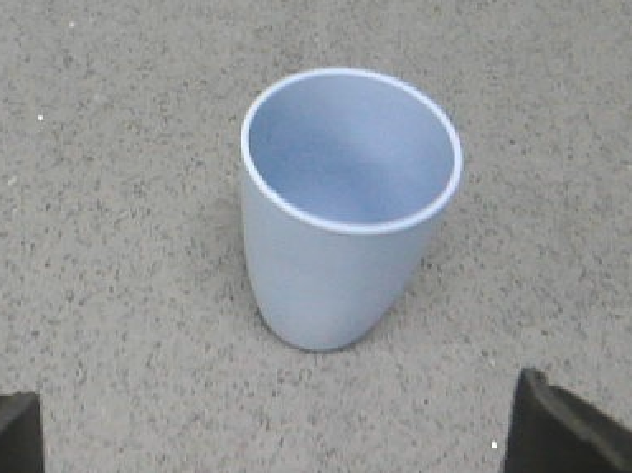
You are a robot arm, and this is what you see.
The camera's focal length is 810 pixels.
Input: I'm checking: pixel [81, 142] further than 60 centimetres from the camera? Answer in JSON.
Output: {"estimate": false}
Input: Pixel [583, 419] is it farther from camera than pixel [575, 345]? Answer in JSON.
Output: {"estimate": false}
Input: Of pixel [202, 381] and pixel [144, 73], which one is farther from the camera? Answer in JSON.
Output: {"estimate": "pixel [144, 73]"}
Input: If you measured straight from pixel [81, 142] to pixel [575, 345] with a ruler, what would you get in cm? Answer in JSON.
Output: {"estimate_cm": 26.0}
